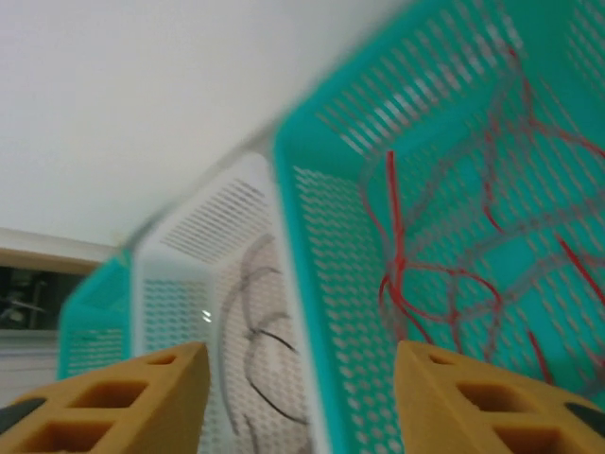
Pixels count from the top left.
Input: am i left of the teal basket seen at (x=425, y=90)
Output: Yes
Input: The white basket seen at (x=187, y=259): how far in front of the fingers, along the direction the hand points? In meters, please.
Output: 0.37
Input: After going 0.18 m forward, am I still short of the teal basket seen at (x=425, y=90)?
Output: Yes
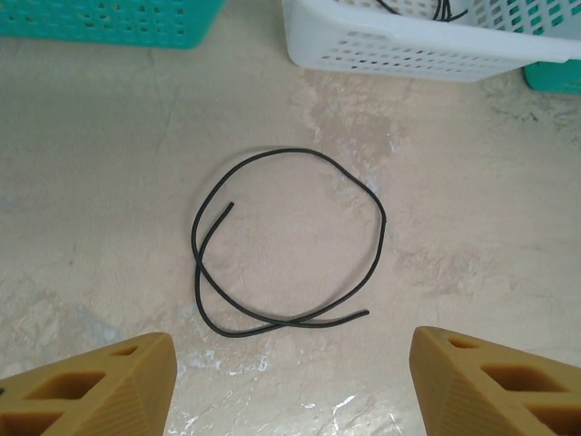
Input: am i left of the teal basket seen at (x=150, y=23)
Output: No
Input: The teal basket seen at (x=150, y=23): how far in front of the fingers, along the direction the hand points? In meters, please.
Output: 0.18
Input: After going 0.1 m forward, am I still short of the white basket seen at (x=346, y=24)?
Output: Yes
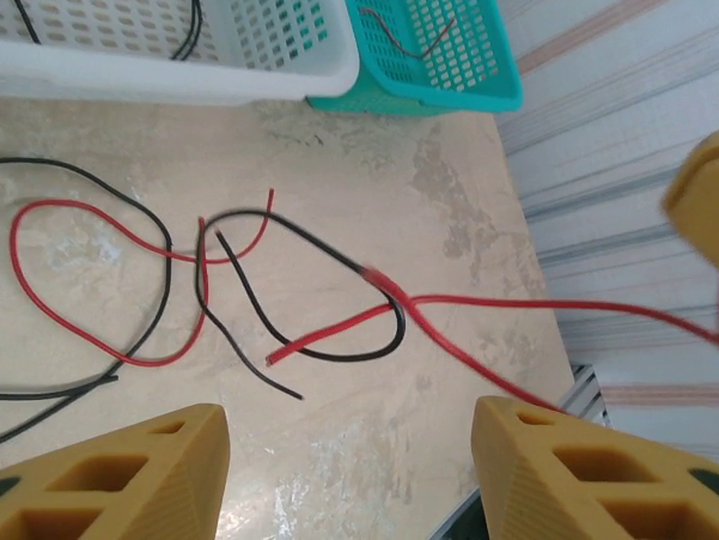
Input: am i left of the white basket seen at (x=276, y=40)
Output: No
Input: The white basket: how far in front of the fingers, along the direction the hand points? In meters, please.
Output: 0.32
